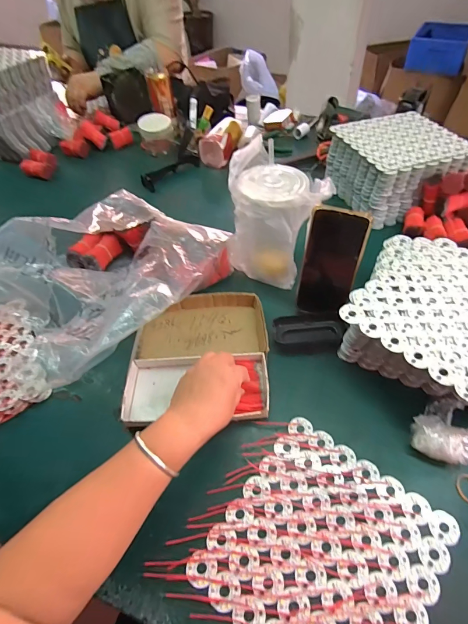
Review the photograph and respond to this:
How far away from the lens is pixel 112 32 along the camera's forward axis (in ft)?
3.96

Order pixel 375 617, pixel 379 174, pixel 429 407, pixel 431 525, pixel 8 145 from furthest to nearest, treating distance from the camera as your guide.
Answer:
pixel 8 145 > pixel 379 174 > pixel 429 407 > pixel 431 525 > pixel 375 617

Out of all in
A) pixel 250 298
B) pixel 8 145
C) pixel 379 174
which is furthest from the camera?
pixel 8 145

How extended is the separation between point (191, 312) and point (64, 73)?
1.10 m

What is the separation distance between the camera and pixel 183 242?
0.56 metres

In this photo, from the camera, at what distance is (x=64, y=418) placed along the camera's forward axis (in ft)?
1.47

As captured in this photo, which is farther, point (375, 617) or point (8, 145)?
point (8, 145)

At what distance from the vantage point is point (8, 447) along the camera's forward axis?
1.357ft

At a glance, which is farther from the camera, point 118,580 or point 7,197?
point 7,197

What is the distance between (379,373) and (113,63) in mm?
1157

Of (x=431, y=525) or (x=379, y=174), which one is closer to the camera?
(x=431, y=525)

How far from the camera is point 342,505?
1.103 feet

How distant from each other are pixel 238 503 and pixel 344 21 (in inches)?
83.90

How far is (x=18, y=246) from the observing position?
0.55 metres

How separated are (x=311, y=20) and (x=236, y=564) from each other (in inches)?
86.97

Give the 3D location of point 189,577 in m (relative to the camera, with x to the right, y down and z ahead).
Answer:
(-0.044, 0.266, 0.307)

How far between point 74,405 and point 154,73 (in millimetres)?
869

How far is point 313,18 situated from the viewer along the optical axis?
5.565 ft

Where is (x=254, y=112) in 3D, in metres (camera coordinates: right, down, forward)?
(0.065, -0.566, 0.996)

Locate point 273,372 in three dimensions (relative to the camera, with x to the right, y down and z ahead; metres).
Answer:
(0.058, 0.090, 0.460)

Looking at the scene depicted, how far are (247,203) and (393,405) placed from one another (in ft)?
1.11

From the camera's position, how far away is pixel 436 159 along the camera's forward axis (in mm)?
620

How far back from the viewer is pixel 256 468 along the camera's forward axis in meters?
0.37
